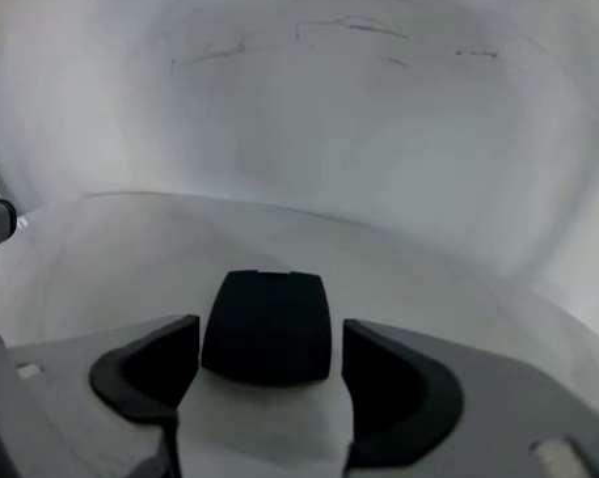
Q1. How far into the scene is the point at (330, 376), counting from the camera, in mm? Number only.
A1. 104

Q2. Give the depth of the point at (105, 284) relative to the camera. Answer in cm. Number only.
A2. 13

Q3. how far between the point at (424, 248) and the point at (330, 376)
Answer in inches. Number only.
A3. 6

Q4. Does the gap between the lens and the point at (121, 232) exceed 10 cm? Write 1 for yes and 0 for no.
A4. 1

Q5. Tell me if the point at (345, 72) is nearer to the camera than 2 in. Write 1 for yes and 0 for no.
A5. 0

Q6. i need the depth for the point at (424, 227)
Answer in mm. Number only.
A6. 200

